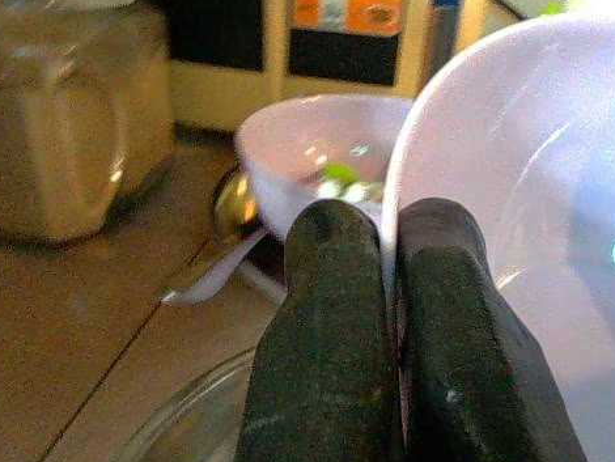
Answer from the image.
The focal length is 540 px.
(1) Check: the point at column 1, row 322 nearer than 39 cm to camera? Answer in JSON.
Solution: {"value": true}
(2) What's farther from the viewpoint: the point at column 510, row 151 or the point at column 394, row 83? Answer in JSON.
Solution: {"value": "point at column 394, row 83"}
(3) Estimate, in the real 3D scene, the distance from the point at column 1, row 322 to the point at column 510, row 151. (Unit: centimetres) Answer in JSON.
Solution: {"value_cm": 21.7}
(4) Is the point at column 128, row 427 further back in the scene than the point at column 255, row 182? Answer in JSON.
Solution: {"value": false}
